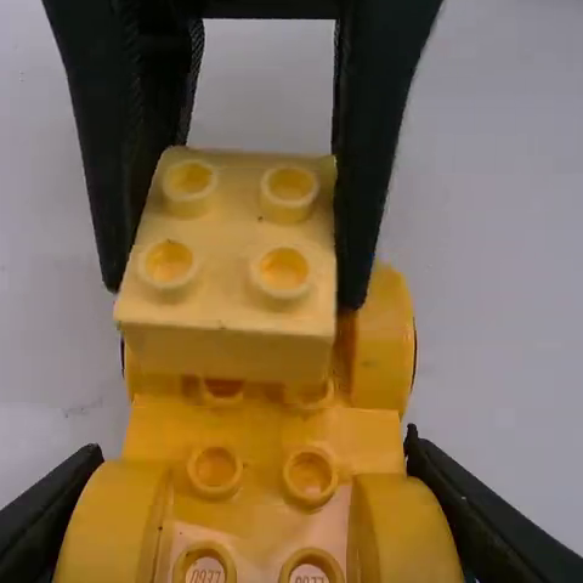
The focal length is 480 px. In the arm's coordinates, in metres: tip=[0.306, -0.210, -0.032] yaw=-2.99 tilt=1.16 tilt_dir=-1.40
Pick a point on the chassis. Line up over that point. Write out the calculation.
Chassis: at (262, 436)
Spot straight below the gripper: (255, 468)
Offset right in the picture ≈ 0.001 m
Offset up in the picture ≈ 0.001 m
Picture right, in the arm's axes = (cos(yaw), sin(yaw)) = (cos(-2.99), sin(-2.99)) = (-0.989, -0.151)
Picture up, in the arm's axes = (-sin(yaw), cos(yaw)) = (0.151, -0.989)
Move = offset right × picture right + offset up × picture up = 0.001 × (-0.989, -0.151) + 0.001 × (0.151, -0.989) = (-0.001, -0.001) m
Target = tip + move = (0.306, -0.210) + (-0.001, -0.001) = (0.305, -0.211) m
Distance to move = √((-0.001)² + (-0.001)²) = 0.001 m
Lined up before moving (within 0.02 m)? 0.001 < 0.02, so yes
